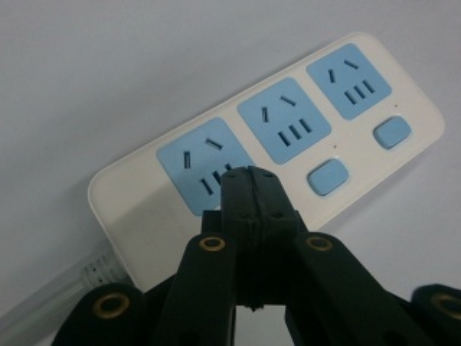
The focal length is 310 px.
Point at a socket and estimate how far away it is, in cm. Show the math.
Pixel: (205, 160)
Opposite edges: (174, 186), (240, 144)
Apparent size = √((240 - 174)² + (186 - 144)²) = 78 px
Actual size ≈ 3.4 cm
Distance from the camera = focal length × actual size / apparent size = 310 × 3.4 / 78 = 13.5 cm
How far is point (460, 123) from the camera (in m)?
0.192
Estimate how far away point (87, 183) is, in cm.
15.7
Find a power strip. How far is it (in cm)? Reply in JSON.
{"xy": [130, 195], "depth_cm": 12.8}
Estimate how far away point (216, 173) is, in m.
0.134
